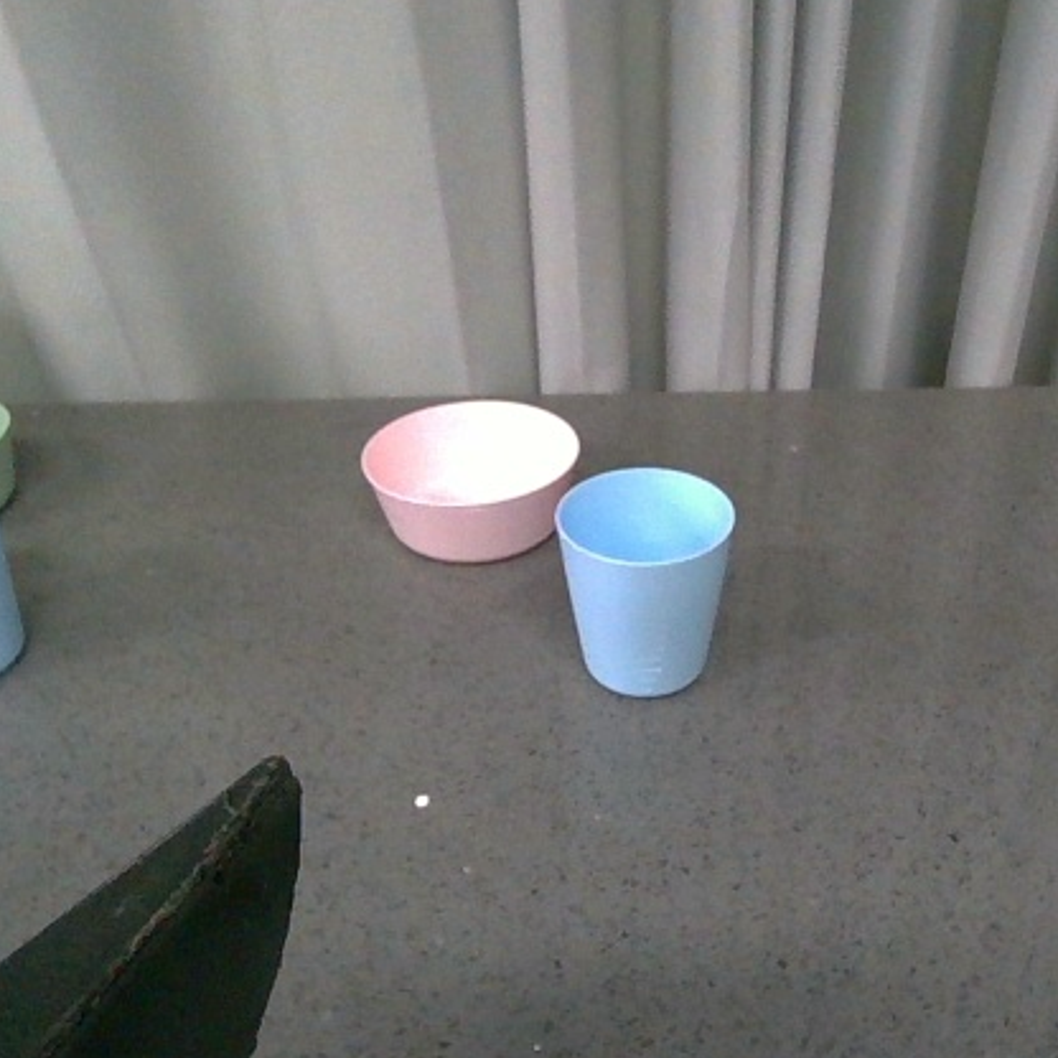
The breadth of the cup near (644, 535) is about 64 mm.
